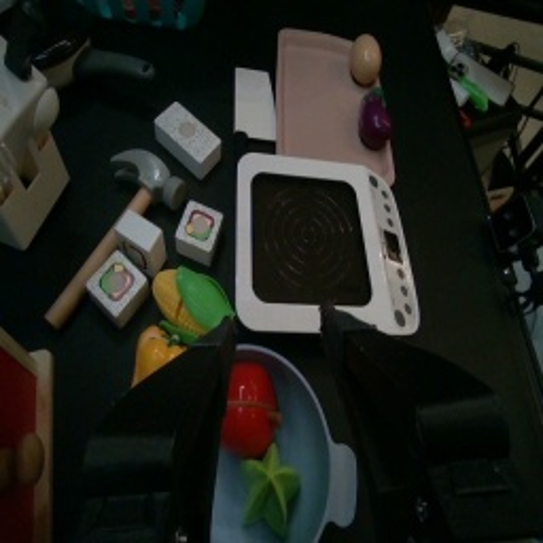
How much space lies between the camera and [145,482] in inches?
2.70

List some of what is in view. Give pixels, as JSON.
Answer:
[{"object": "desk", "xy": [457, 255]}, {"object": "hammer", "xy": [96, 261]}, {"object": "bowl", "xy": [321, 457]}, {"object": "stove", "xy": [321, 238]}]

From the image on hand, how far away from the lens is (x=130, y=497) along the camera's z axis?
2.70 inches

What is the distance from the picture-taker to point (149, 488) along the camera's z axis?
69 millimetres

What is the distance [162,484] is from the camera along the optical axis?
0.069 meters

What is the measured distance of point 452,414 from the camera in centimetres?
7.3

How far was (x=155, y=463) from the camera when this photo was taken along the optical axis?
0.069 m

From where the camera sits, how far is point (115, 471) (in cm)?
6.8
